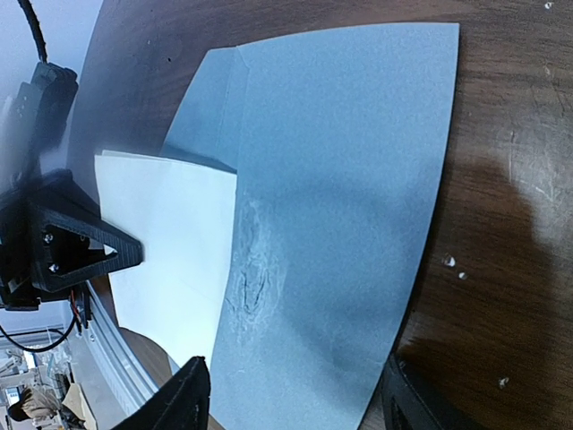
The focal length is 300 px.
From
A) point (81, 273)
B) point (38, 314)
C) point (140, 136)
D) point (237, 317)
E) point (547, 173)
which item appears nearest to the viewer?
point (547, 173)

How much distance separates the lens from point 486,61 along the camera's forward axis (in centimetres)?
7.2

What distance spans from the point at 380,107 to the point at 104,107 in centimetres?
33.4

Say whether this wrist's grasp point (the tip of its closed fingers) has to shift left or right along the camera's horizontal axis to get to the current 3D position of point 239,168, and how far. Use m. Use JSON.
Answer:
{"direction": "left", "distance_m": 0.025}

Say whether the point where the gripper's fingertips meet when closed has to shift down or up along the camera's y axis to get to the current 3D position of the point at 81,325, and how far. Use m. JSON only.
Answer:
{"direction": "down", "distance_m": 0.134}

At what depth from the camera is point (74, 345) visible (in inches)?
19.01

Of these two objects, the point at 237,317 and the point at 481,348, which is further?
the point at 237,317

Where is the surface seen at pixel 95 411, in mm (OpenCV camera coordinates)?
(-412, 419, 452)

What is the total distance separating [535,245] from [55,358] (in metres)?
1.138

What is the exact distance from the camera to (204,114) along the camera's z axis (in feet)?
0.500

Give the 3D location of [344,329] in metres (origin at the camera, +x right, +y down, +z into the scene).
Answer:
(0.019, 0.041, 0.102)

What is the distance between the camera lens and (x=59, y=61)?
42.1cm

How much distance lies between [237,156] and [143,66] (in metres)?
0.172

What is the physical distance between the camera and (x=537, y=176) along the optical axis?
0.065 metres

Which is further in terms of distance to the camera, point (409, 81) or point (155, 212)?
point (155, 212)

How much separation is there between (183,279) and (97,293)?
0.244 metres

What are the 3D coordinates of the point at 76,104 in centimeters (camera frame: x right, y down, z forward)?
(-39.2, -19.9, 43.6)

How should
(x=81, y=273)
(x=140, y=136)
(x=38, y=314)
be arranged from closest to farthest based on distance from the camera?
1. (x=81, y=273)
2. (x=140, y=136)
3. (x=38, y=314)

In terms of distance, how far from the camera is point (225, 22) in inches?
5.95

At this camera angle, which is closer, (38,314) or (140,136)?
(140,136)

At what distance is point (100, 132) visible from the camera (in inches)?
11.79

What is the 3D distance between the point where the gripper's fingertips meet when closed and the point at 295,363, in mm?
25

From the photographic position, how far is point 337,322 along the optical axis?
0.342ft

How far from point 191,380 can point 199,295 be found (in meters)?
0.079

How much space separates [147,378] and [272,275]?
20.4 centimetres

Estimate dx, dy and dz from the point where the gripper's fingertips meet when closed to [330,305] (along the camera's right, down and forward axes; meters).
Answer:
(0.013, -0.021, 0.014)

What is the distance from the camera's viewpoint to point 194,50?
17.0 cm
